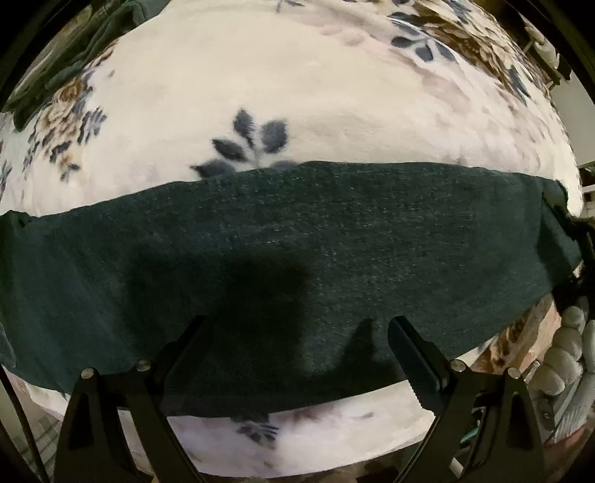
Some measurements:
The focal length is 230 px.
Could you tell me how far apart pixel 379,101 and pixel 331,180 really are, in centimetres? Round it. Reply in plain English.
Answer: I get 10 cm.
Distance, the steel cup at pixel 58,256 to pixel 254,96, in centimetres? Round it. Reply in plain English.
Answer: I don't see any steel cup in this image.
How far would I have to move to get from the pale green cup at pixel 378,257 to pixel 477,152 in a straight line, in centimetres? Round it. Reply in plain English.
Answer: I can't tell, because I don't see any pale green cup.
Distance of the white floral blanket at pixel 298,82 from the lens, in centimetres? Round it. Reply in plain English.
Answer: About 16 cm.
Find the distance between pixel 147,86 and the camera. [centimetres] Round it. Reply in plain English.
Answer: Maybe 14 cm.
